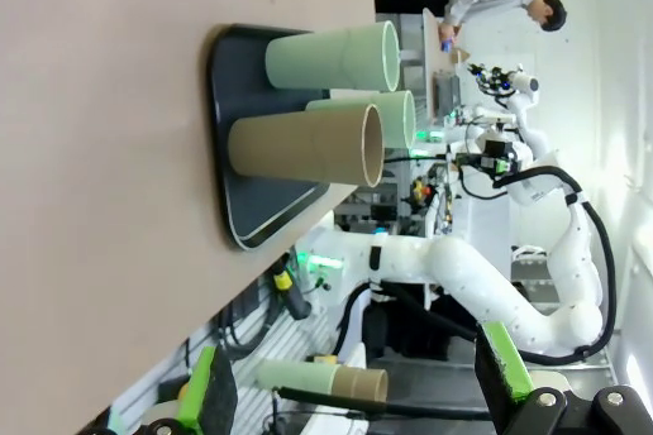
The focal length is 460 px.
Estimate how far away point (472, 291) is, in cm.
92.6
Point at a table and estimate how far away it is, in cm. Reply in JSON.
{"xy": [77, 240], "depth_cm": 30.9}
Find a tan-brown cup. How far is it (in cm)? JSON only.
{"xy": [305, 144], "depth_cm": 46.2}
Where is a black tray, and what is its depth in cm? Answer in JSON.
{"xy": [256, 214], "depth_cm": 56.8}
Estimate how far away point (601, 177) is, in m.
4.269
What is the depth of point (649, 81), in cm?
304.6
